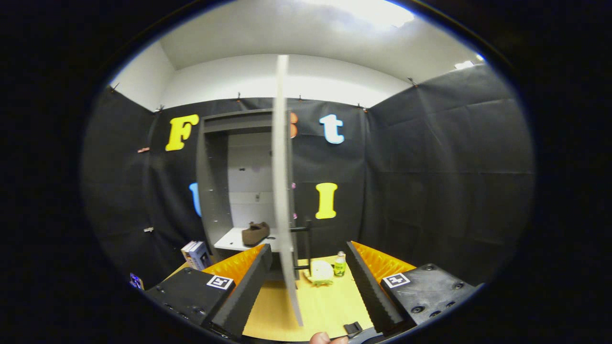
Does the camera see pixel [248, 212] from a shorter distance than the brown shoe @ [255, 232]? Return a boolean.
False
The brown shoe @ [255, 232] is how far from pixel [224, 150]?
49.4 cm
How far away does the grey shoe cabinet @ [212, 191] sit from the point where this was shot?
57.3 cm
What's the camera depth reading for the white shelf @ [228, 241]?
55.3 cm
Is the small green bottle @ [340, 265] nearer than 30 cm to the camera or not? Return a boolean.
False
